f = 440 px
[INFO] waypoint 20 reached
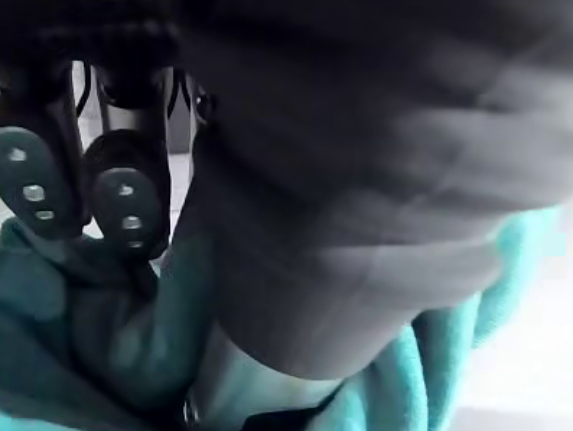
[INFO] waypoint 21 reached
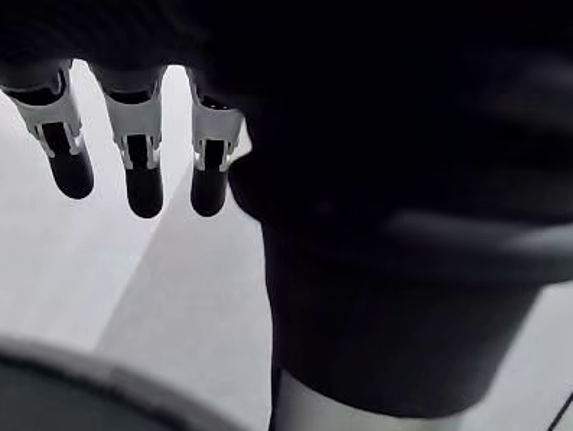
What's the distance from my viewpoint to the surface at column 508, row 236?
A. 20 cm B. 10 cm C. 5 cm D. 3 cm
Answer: C.
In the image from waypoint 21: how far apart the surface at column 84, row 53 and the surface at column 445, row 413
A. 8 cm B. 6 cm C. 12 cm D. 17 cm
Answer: A.
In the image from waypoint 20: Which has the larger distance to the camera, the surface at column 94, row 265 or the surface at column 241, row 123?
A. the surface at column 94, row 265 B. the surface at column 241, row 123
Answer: A.
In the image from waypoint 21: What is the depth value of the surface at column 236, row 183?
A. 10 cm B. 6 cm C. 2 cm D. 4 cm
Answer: B.
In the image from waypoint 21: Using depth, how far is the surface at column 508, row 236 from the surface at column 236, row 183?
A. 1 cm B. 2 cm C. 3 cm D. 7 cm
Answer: C.
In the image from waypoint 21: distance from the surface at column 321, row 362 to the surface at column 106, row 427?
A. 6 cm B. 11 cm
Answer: B.
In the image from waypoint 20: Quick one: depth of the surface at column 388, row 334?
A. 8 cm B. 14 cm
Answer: A.
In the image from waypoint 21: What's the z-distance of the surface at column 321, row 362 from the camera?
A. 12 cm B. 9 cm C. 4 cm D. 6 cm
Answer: D.
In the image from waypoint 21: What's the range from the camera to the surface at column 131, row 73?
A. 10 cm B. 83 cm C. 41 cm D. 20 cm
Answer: A.
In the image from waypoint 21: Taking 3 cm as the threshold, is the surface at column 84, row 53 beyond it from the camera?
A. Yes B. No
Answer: A.
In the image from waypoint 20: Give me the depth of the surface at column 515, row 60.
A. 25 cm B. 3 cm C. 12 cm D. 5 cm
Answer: D.
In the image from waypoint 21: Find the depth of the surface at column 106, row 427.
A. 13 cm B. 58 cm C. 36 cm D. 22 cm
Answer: A.
